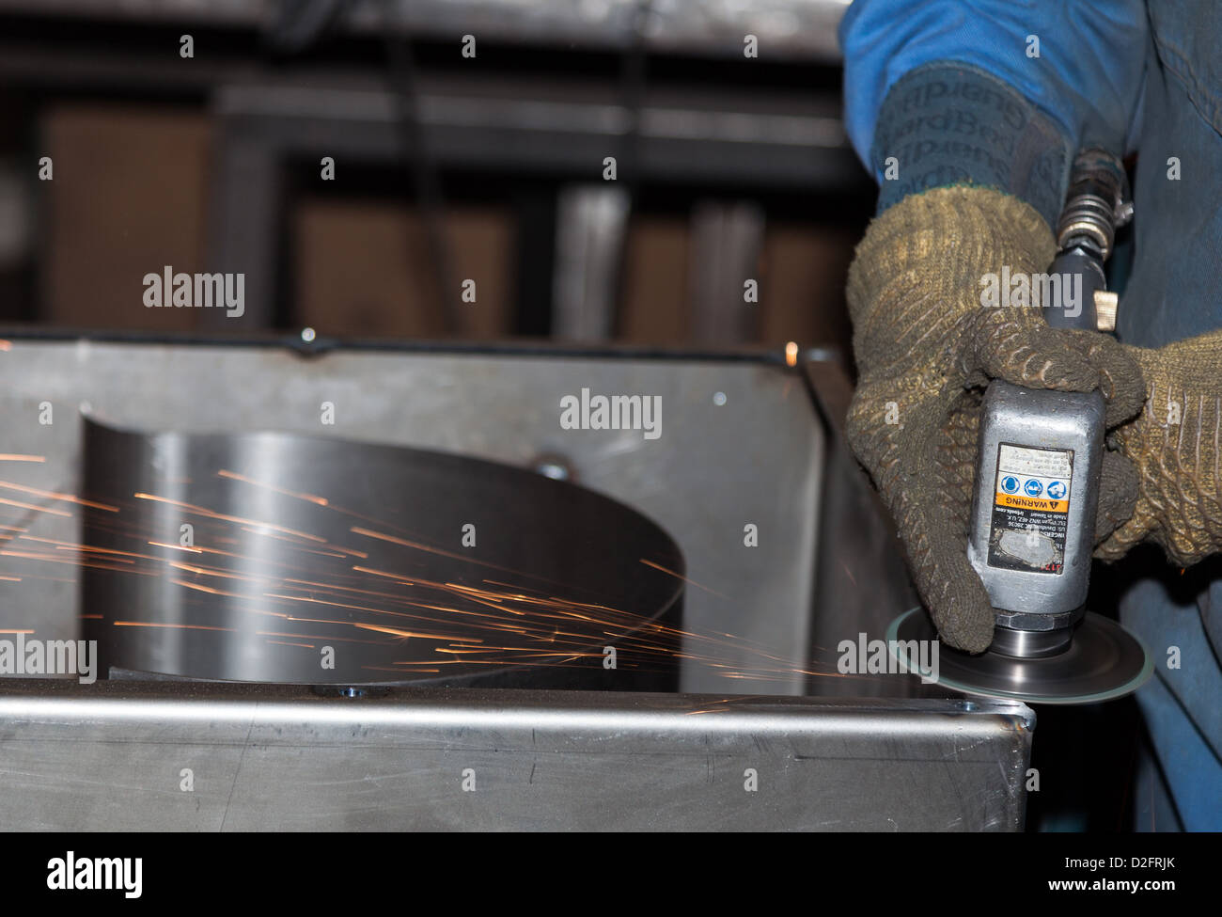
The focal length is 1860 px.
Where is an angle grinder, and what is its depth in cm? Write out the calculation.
Location: (1043, 497)
Endpoints: (1019, 697), (1092, 150)
Span in pixels = √((1092 − 1019)² + (697 − 150)²) = 552 px
Actual span ≈ 24.4 cm
Depth = focal length × actual span ÷ span in pixels = 1860 × 24.4 ÷ 552 = 82.2 cm
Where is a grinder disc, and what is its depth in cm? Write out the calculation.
Location: (1037, 679)
Endpoints: (892, 652), (1151, 671)
Span in pixels = √((1151 − 892)² + (671 − 652)²) = 260 px
Actual span ≈ 11.7 cm
Depth = focal length × actual span ÷ span in pixels = 1860 × 11.7 ÷ 260 = 83.7 cm
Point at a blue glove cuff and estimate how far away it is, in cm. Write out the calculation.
Location: (968, 139)
Endpoints: (878, 120), (1071, 162)
Span in pixels = √((1071 − 878)² + (162 − 120)²) = 198 px
Actual span ≈ 10.3 cm
Depth = focal length × actual span ÷ span in pixels = 1860 × 10.3 ÷ 198 = 96.8 cm
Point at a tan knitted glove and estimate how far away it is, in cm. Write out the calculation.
Location: (951, 378)
Endpoints: (958, 187), (969, 649)
Span in pixels = √((969 − 958)² + (649 − 187)²) = 462 px
Actual span ≈ 21.6 cm
Depth = focal length × actual span ÷ span in pixels = 1860 × 21.6 ÷ 462 = 87.0 cm
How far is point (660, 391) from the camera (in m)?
1.148
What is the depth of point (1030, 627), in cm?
83.1
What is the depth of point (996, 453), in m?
0.803
